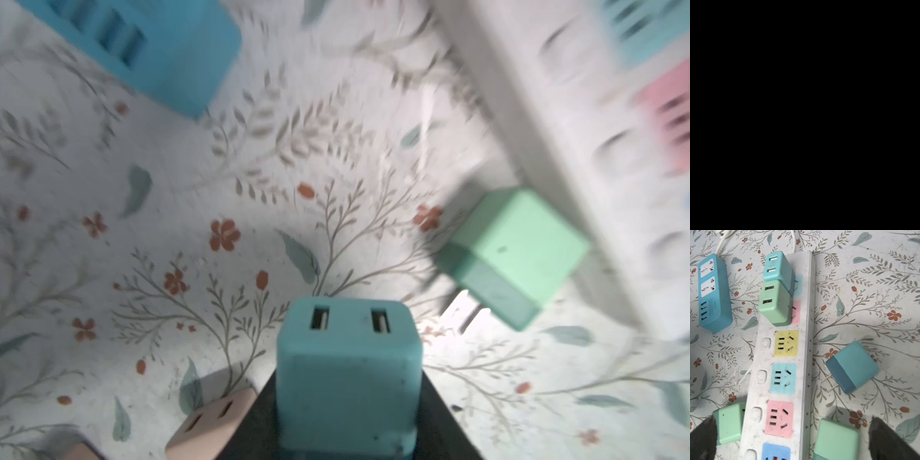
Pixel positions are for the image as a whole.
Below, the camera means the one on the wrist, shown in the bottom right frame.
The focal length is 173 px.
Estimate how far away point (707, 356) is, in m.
0.32
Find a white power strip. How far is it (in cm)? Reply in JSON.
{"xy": [761, 359], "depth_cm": 23.5}
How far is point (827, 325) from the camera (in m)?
0.25
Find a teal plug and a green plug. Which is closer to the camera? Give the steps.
Teal plug: pixel (851, 366), depth ≈ 19.3 cm
Green plug: pixel (835, 447), depth ≈ 17.2 cm
Comparison: 17.2 < 19.3
Closer: green plug
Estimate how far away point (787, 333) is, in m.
0.23
